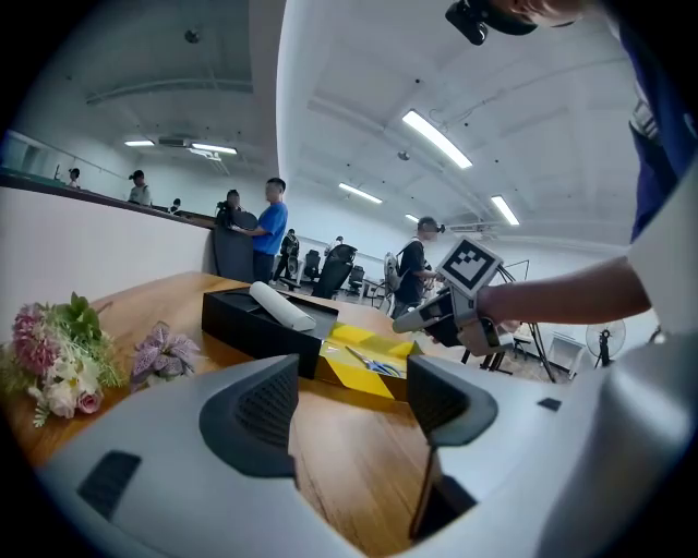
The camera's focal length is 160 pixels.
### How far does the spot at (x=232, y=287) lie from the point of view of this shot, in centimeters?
Its depth is about 57.8 centimeters.

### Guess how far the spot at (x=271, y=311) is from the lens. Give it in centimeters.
29.4 centimeters or so.

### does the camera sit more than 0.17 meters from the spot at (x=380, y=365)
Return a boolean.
True

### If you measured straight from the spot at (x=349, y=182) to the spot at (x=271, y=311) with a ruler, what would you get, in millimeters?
Roughly 5018 millimeters.

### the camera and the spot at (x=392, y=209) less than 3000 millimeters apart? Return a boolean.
False

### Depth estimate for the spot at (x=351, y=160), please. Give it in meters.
3.451 meters or so.

